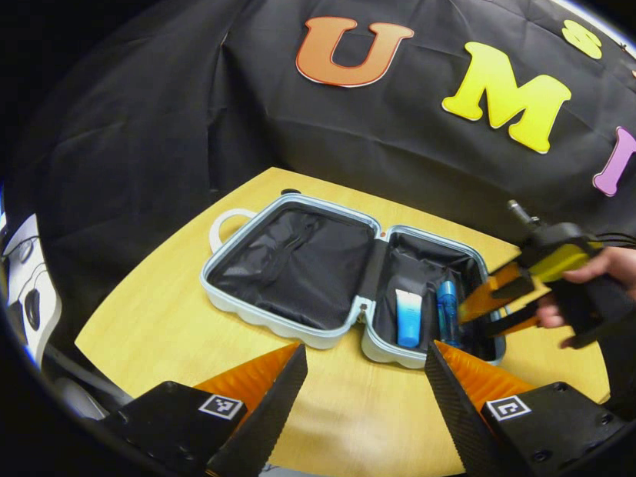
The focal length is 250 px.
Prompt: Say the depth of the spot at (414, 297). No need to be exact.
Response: About 40cm.

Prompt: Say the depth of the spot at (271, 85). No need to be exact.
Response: About 60cm.

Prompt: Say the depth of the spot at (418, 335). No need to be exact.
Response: About 32cm.

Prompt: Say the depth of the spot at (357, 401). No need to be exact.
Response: About 25cm.

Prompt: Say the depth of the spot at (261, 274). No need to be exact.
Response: About 36cm.

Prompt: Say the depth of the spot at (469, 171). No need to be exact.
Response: About 58cm.

